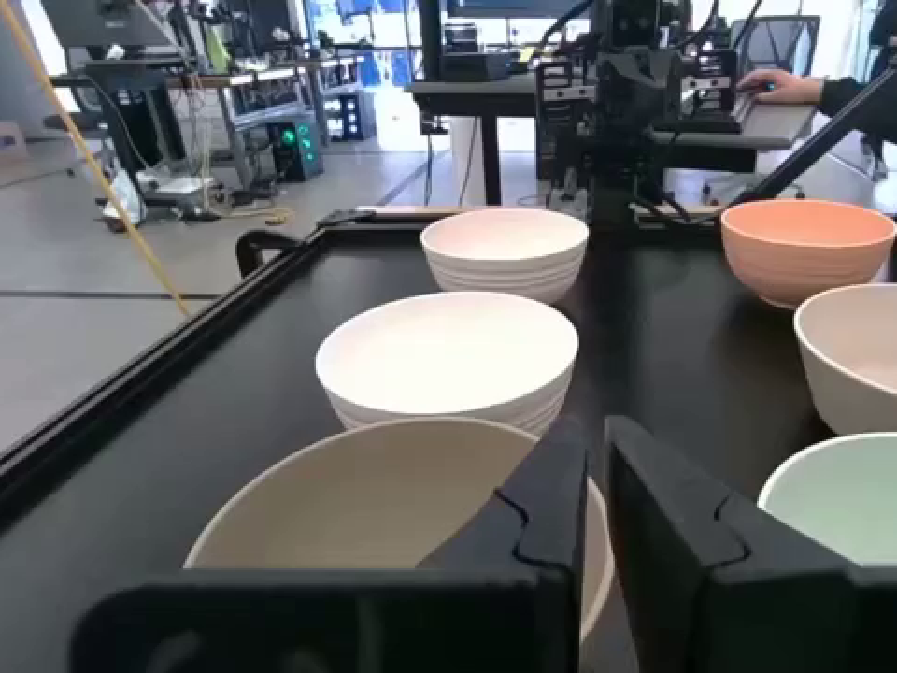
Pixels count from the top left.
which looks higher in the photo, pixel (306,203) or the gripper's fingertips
In the photo, pixel (306,203) appears higher than the gripper's fingertips.
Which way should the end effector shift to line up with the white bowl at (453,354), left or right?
Relative to the gripper, the white bowl at (453,354) is on the left.
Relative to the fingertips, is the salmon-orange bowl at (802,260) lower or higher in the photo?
The salmon-orange bowl at (802,260) is higher in the photo.
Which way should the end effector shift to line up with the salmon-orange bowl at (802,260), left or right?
Relative to the gripper, the salmon-orange bowl at (802,260) is on the right.
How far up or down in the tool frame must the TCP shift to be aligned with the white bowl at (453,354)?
For the arm to point straight at the white bowl at (453,354), its up/down shift in the gripper's frame is 0.094 m down.
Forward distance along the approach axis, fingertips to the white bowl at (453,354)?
The fingertips would draw even with the white bowl at (453,354) after a forward move of 0.290 m.
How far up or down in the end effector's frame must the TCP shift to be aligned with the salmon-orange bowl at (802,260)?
The gripper's vertical error to the salmon-orange bowl at (802,260), expressed in its own frame, is 0.051 m down.
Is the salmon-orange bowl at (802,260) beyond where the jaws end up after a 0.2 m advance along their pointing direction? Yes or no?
Yes.
